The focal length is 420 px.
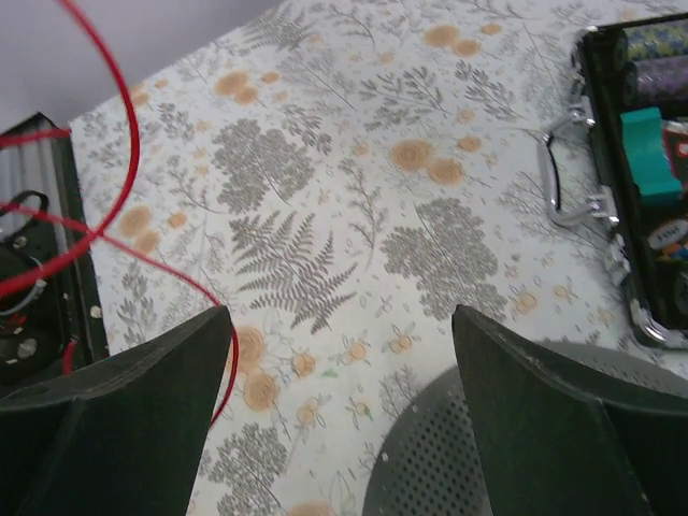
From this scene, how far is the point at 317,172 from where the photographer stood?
0.43 m

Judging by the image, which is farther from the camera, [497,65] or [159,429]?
[497,65]

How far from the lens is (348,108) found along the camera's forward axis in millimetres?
463

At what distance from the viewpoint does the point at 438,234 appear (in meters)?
0.36

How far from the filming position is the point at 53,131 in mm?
608

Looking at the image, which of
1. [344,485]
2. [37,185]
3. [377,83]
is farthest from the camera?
[37,185]

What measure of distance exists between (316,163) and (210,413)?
1.110 ft

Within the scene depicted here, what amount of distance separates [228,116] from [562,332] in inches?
16.88

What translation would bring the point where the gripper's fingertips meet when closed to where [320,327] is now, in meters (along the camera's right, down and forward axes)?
(-0.018, 0.033, 0.193)

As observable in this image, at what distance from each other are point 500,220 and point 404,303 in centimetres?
10.7

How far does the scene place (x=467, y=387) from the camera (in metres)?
0.14

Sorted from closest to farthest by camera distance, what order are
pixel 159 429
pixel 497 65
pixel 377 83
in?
pixel 159 429
pixel 497 65
pixel 377 83

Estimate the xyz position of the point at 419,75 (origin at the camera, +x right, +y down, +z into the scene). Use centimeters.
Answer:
(8.3, -20.5, 46.1)

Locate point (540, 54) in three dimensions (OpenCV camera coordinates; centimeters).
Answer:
(20.3, -21.6, 43.2)

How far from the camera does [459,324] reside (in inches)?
5.78

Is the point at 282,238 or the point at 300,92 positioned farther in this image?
the point at 300,92

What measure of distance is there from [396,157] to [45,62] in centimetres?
52.0

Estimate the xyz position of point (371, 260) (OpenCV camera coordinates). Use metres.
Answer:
(0.023, -0.002, 0.361)

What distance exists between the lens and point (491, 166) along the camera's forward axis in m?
0.38

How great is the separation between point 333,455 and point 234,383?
9.9 cm

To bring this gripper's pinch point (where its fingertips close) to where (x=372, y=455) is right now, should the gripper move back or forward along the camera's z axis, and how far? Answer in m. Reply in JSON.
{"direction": "forward", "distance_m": 0.137}

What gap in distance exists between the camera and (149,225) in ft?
1.48

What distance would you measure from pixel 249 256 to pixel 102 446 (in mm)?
328

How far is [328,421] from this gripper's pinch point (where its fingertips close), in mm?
182

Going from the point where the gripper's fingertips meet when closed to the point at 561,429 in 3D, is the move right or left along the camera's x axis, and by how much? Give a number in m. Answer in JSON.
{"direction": "right", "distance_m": 0.041}

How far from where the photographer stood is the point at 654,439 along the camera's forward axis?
5.3 centimetres

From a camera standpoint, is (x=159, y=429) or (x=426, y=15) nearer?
(x=159, y=429)
